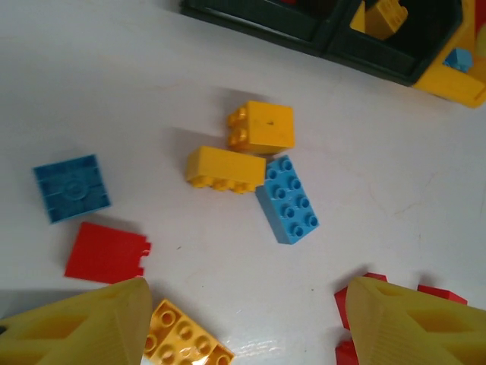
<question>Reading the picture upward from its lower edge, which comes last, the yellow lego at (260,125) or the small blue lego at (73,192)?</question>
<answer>The yellow lego.</answer>
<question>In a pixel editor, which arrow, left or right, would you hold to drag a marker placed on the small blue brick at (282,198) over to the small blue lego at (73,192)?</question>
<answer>Left.</answer>
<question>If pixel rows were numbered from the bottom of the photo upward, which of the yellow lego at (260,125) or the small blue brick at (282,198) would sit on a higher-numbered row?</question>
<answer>The yellow lego.</answer>
